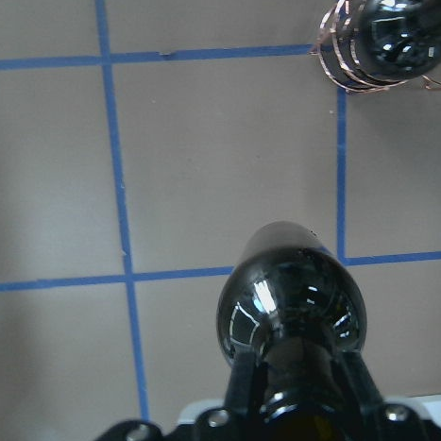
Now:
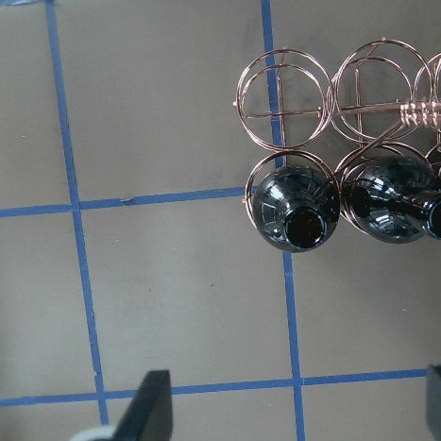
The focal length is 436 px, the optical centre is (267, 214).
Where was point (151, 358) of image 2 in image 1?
[188, 236]
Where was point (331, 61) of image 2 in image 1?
out of view
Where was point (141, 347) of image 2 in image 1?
[177, 224]
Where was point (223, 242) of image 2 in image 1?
[273, 107]
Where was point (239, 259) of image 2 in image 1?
[289, 127]
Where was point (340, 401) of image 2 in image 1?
[384, 283]
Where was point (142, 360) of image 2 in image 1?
[177, 238]
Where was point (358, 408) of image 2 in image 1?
[401, 290]
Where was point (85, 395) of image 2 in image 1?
[111, 277]
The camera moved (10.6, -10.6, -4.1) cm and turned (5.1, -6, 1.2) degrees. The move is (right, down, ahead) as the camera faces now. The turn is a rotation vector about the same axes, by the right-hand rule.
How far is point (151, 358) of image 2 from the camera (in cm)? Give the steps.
Same point in image 1: (188, 236)
Lens distortion: small
Corrected for the turn = (188, 236) rotated by (-5.1, 6, -1.2) degrees = (235, 276)
Parallax in x = 235 - 151 = 84 px
Pixels from centre = 235 - 267 = -32 px
Depth = (focal length * move right - pixels from centre * move ahead) / parallax = (436 * 10.6 - (-32) * (-4.1)) / 84 = (4621.6 - 131.2) / 84 = 4490.4 / 84 = 53.5 cm
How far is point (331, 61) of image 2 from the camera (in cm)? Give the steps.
Same point in image 1: out of view, so can't triangulate
Estimated depth: about 48.9 cm
